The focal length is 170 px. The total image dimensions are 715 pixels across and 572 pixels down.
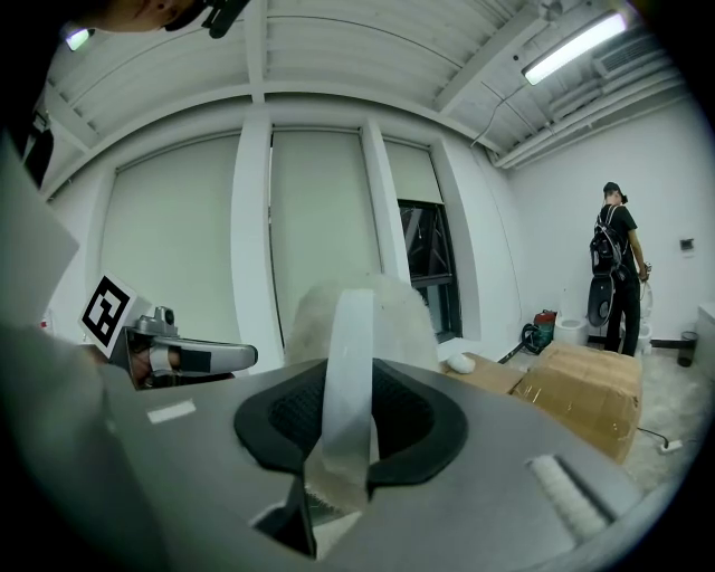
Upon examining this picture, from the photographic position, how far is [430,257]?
5.918ft

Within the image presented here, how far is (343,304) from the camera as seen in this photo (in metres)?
0.11

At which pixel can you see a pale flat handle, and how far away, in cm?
[348, 370], 8.0 cm

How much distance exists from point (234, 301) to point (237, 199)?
2.160ft

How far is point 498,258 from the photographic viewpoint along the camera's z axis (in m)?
1.53

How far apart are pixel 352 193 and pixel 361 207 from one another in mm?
136

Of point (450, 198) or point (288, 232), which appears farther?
point (450, 198)

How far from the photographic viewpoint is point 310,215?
3.860 ft

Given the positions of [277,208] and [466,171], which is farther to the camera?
[466,171]

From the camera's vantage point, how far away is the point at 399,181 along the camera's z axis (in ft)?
4.73

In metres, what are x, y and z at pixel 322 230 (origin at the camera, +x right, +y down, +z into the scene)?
(-0.259, -0.370, 1.197)

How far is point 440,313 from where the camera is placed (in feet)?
6.01

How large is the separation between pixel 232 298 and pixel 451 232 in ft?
6.56

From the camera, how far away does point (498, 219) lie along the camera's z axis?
5.241 ft

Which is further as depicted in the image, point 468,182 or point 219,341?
point 468,182

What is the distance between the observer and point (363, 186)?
4.338 ft

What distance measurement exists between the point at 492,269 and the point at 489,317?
0.49 metres

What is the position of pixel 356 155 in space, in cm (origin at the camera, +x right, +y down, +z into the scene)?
(-0.6, -113.4, 132.3)
